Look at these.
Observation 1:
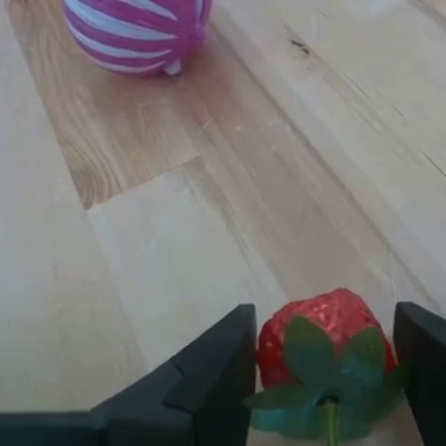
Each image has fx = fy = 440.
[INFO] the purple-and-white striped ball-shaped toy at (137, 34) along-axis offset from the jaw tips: 2.7 in
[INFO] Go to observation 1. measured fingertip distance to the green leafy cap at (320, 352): 0.7 in
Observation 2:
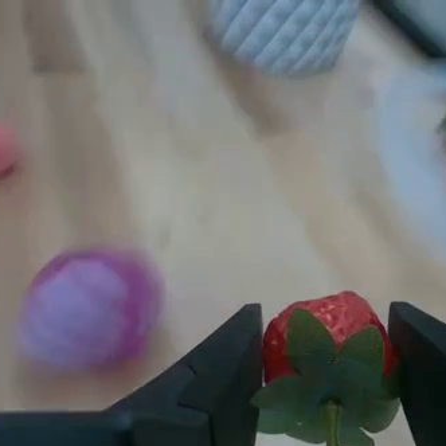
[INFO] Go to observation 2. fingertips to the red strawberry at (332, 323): 0.5 in
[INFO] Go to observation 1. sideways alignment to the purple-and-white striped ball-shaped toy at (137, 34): 2.4 in left
